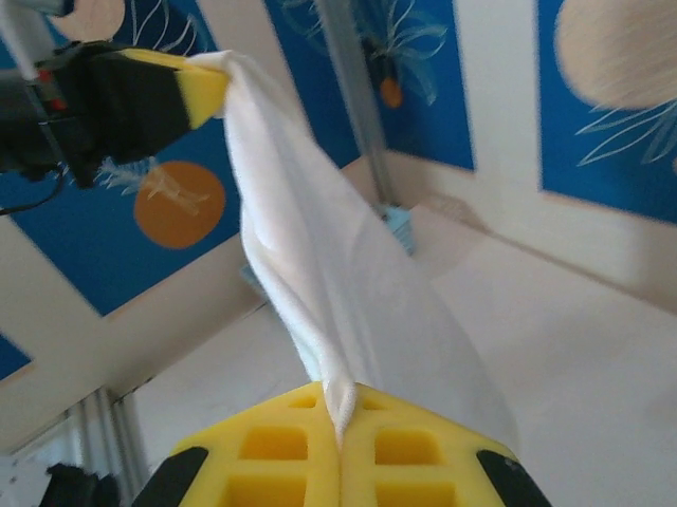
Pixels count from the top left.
- Is it more than 40 cm from the camera to the spot at (x=526, y=186)?
- Yep
- The spot at (x=637, y=127) — depth? Round it.
- 47 cm
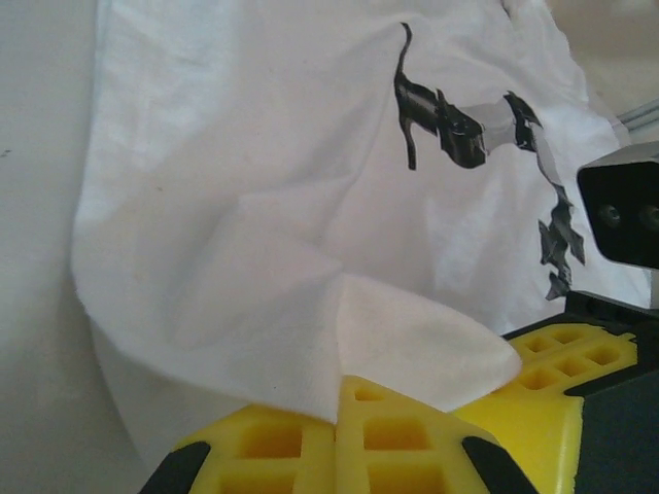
- Is it more than 20 cm from the camera to the spot at (x=14, y=221)?
- Nope
- The spot at (x=394, y=329) — depth? Round it.
- 12 cm
